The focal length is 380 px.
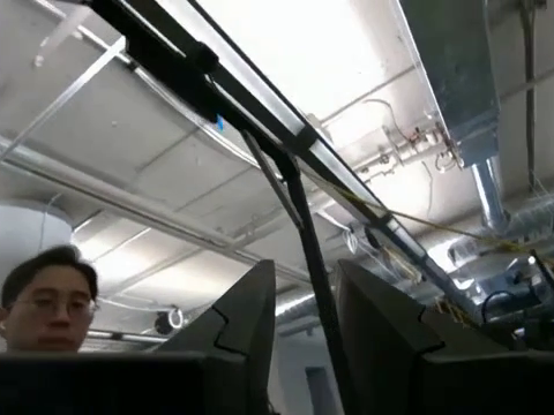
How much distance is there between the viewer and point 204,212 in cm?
353.5

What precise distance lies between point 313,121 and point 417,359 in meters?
2.756

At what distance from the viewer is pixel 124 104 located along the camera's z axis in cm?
237.4

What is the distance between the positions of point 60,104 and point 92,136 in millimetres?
712

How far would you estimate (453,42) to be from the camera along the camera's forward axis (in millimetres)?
2000

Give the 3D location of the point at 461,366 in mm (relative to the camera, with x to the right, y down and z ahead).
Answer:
(25, 21, 50)

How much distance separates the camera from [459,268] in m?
4.915

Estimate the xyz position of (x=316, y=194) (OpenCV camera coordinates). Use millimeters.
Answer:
(356, -119, 3350)

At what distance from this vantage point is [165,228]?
3336 millimetres

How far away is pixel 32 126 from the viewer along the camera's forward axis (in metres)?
1.967

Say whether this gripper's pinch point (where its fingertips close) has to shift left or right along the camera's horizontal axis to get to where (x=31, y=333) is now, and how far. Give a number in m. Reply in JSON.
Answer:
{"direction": "left", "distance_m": 0.453}

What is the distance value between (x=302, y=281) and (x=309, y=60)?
3301 millimetres

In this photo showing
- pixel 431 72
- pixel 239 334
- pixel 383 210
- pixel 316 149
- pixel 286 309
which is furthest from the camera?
pixel 286 309

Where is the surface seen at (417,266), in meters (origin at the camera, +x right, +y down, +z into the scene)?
(1.320, 0.560, 3.499)

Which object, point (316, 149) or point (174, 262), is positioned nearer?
point (316, 149)

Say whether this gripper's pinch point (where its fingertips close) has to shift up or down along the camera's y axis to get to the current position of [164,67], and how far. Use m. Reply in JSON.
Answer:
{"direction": "up", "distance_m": 0.292}

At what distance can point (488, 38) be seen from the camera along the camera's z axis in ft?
6.626

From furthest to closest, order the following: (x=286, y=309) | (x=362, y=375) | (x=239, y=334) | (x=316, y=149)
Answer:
1. (x=286, y=309)
2. (x=316, y=149)
3. (x=362, y=375)
4. (x=239, y=334)

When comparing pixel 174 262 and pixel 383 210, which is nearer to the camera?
pixel 383 210

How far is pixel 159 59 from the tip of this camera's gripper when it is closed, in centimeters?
71.0

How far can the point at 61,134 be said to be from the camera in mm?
2439

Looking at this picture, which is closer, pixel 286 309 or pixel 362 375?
pixel 362 375

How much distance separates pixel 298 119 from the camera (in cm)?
165.4

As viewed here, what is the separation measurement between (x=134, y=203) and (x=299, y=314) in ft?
10.637

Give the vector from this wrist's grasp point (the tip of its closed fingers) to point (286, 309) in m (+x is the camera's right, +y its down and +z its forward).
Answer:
(0.126, 1.414, 5.115)

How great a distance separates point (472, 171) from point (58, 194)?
3.515 m

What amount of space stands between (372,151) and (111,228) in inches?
96.37
